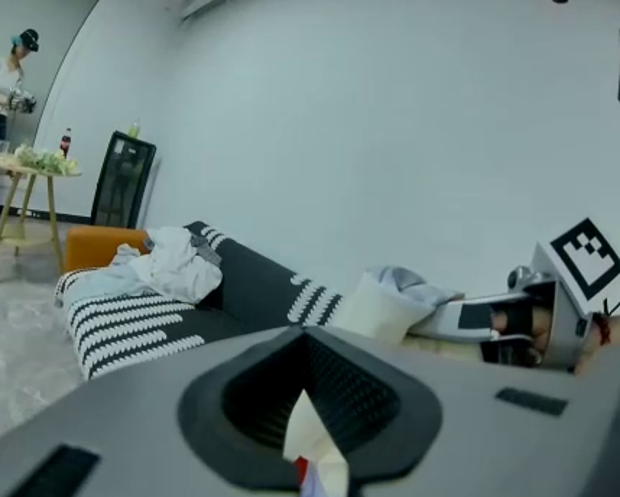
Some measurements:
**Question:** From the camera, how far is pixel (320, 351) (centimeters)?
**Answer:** 10 centimeters

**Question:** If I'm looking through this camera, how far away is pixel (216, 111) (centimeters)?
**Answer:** 101 centimeters

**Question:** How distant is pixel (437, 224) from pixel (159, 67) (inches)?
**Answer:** 90 inches

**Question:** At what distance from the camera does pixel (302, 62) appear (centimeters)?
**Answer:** 80 centimeters

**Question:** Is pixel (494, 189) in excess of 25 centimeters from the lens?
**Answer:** Yes

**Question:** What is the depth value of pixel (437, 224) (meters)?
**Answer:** 0.63 meters

